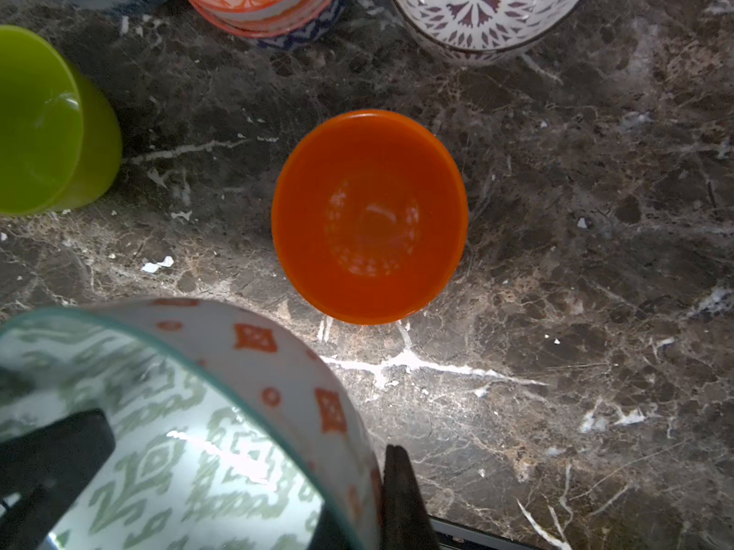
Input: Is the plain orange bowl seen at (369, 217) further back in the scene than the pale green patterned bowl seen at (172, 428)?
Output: Yes.
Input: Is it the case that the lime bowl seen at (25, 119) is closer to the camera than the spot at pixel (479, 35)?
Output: No.
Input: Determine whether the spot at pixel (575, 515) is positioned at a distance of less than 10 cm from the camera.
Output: No.
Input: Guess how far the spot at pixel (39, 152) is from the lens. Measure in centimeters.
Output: 25.2
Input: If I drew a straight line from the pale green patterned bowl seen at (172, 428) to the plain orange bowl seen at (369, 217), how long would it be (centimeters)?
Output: 15.3
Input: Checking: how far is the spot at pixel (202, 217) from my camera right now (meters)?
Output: 0.251
